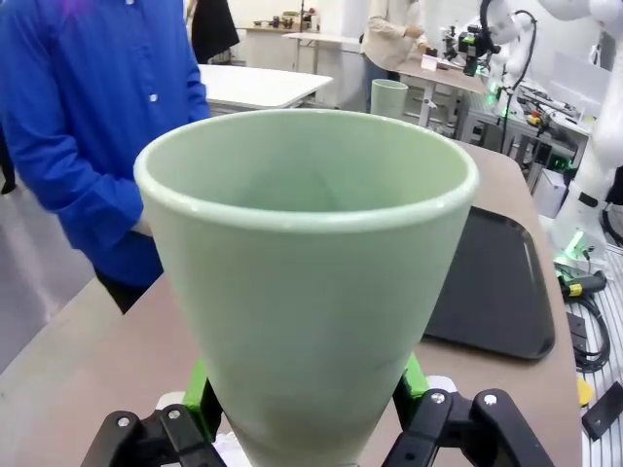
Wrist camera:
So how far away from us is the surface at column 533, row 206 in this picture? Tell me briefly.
Somewhere near 28.3 inches.

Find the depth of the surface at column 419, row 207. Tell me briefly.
About 2.1 inches from the camera.

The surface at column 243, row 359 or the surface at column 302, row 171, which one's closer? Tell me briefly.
Going with the surface at column 243, row 359.

